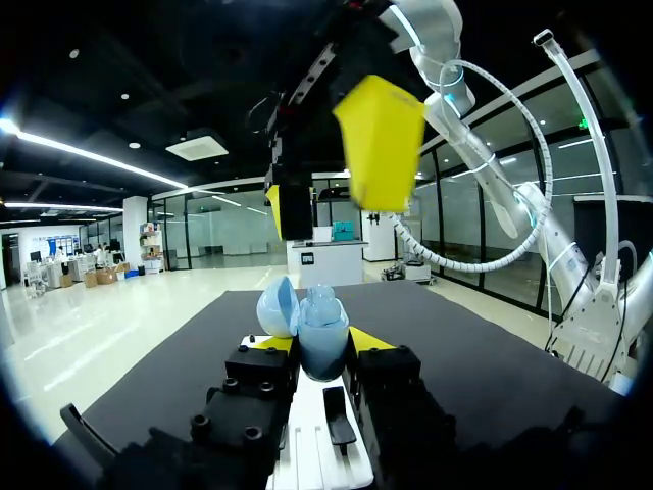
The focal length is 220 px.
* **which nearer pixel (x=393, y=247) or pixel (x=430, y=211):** pixel (x=430, y=211)
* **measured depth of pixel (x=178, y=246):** 14 ft
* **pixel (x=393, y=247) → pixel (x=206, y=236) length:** 14 ft
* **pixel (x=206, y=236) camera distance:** 15 ft
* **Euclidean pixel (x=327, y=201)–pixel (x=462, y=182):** 8 ft
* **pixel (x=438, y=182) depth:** 11 ft
